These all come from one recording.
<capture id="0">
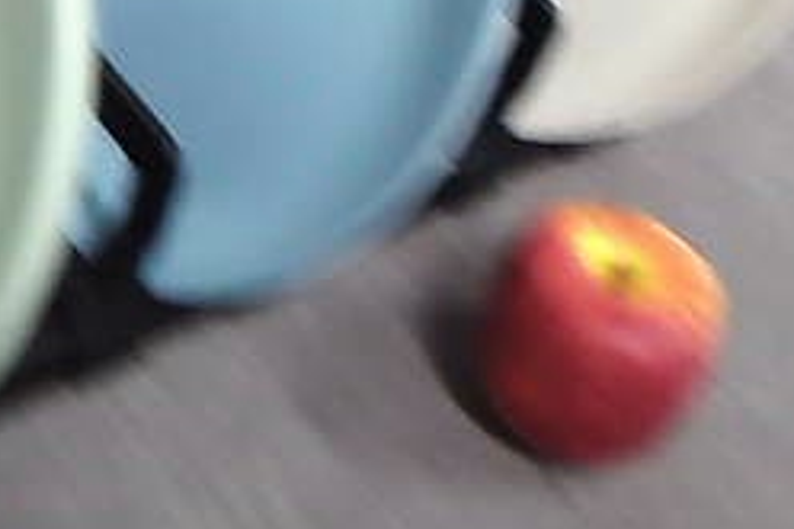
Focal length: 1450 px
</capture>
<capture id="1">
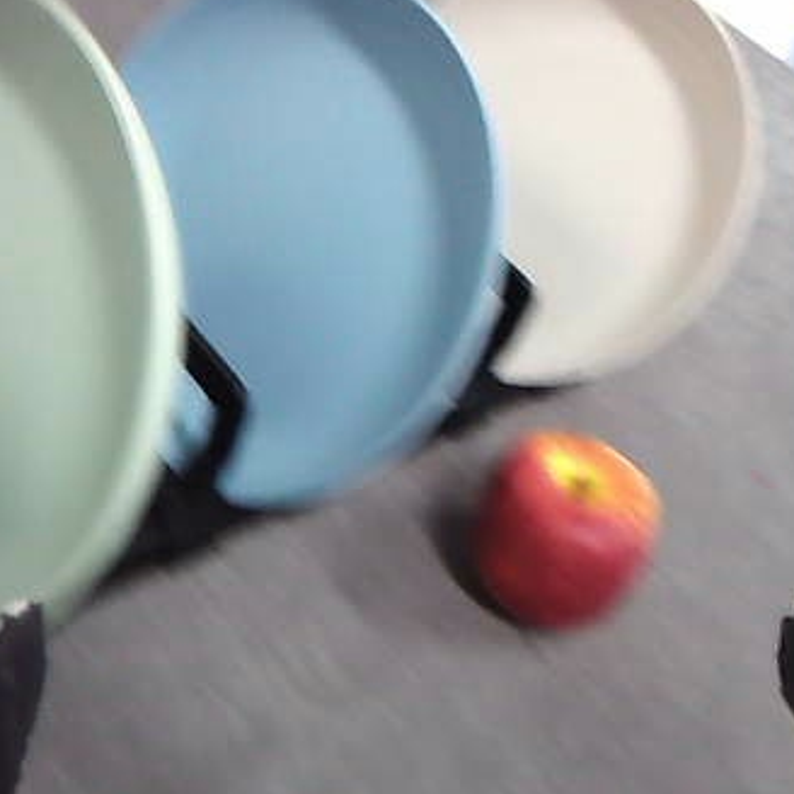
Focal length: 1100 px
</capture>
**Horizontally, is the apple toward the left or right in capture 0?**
right

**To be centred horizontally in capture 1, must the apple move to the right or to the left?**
left

